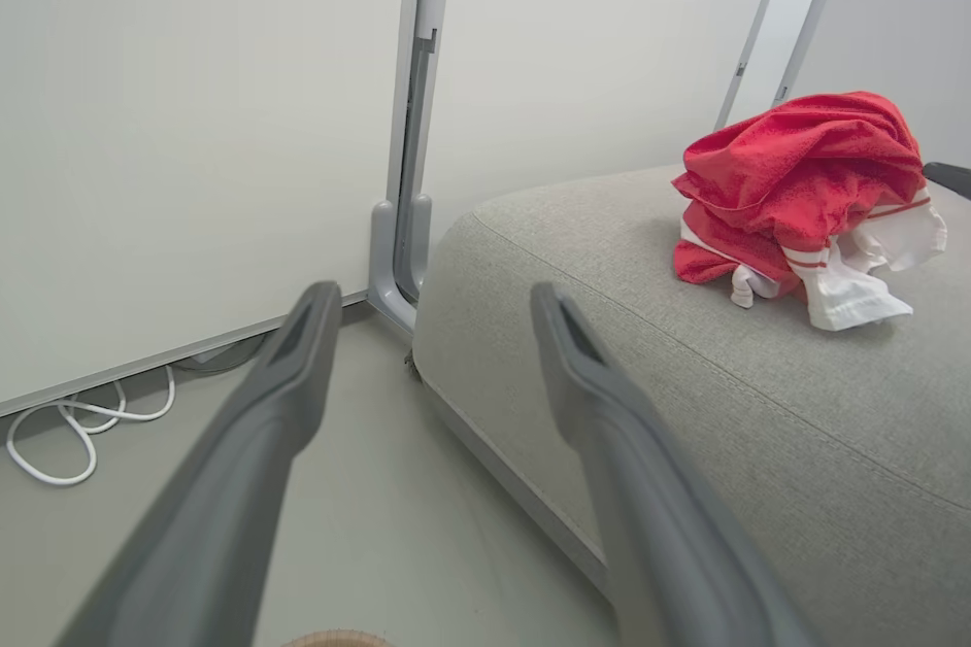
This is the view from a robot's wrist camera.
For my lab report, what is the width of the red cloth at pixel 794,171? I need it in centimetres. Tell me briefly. That'd be about 11.2cm.
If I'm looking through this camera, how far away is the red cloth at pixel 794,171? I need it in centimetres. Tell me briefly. The red cloth at pixel 794,171 sits about 38.0cm away.
